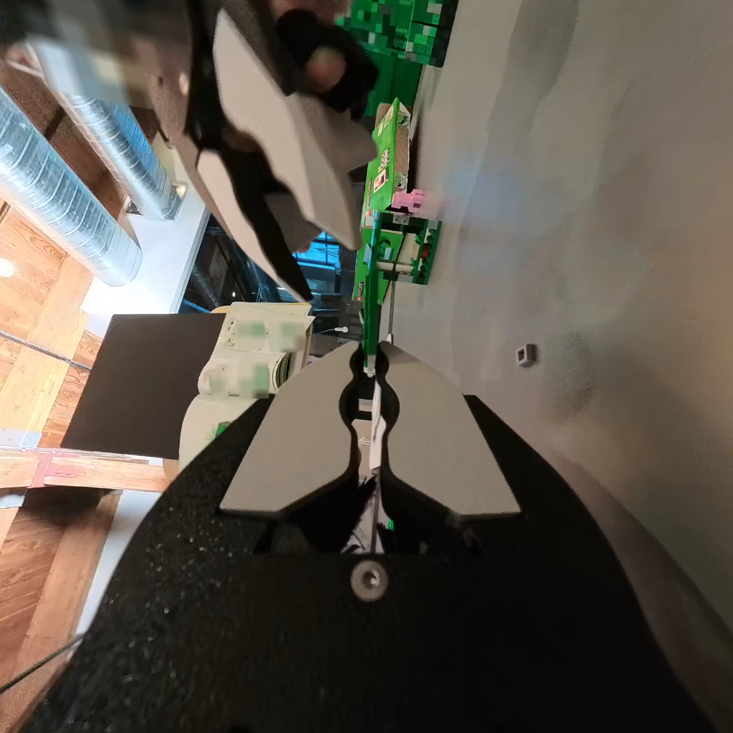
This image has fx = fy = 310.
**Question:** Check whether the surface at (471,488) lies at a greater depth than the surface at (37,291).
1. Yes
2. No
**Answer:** 2. No

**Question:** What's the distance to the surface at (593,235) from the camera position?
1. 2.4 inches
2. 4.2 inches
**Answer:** 2. 4.2 inches

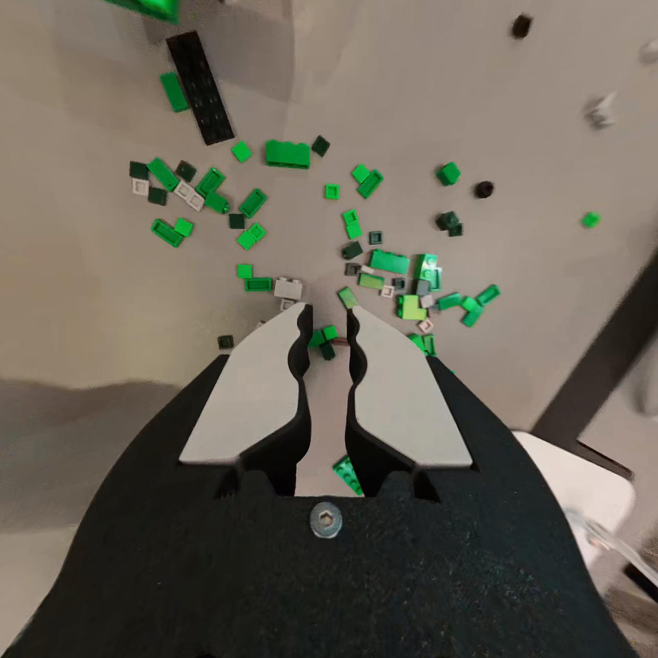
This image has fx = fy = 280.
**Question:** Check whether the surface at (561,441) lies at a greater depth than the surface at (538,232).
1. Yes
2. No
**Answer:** 1. Yes

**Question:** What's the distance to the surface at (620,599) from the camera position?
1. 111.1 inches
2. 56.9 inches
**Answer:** 2. 56.9 inches

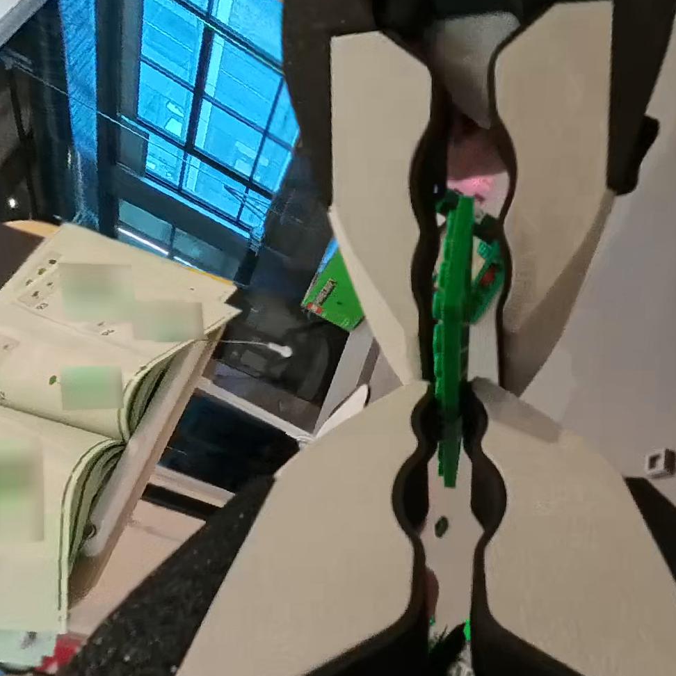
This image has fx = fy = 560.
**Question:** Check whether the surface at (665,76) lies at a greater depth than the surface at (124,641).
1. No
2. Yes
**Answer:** 2. Yes

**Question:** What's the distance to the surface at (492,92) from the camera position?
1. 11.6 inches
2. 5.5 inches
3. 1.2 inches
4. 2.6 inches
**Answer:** 2. 5.5 inches

